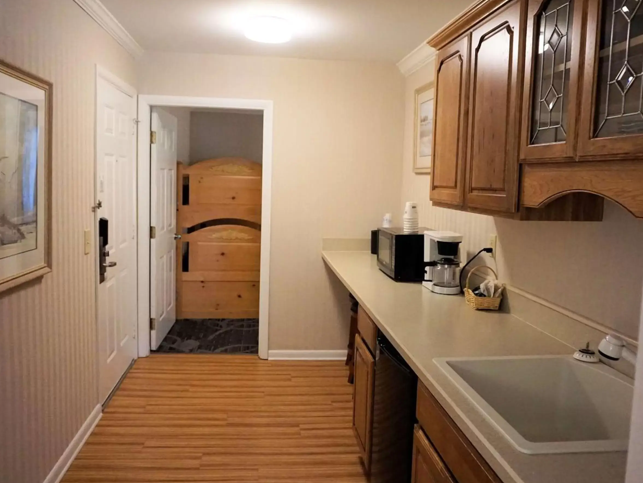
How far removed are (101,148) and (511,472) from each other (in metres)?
2.68

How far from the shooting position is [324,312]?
4022 mm

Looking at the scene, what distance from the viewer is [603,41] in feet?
4.32

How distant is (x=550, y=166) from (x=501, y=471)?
0.92 meters

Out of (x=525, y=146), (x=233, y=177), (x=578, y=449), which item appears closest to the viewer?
(x=578, y=449)

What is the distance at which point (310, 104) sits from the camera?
3.82m

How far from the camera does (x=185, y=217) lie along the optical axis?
475cm

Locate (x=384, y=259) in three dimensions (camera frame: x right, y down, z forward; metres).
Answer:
(0.40, 0.12, 3.18)

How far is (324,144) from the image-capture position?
152 inches

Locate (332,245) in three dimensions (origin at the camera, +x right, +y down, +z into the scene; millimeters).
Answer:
(87, 33, 3952)

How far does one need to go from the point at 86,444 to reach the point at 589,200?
2697mm

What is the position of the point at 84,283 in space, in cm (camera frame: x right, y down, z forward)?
(-128, 23, 264)

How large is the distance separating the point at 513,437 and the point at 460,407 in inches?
6.7

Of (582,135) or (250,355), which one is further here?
(250,355)

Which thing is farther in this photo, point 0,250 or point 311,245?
point 311,245

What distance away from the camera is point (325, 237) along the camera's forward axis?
155 inches

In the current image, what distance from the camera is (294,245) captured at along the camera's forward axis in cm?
392

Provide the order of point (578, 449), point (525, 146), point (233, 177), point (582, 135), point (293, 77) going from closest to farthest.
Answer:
1. point (578, 449)
2. point (582, 135)
3. point (525, 146)
4. point (293, 77)
5. point (233, 177)

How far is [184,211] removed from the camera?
4.74 meters

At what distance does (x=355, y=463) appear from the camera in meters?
2.60

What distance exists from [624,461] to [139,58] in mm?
3711

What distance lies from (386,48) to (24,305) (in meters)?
2.74

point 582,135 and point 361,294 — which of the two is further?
point 361,294
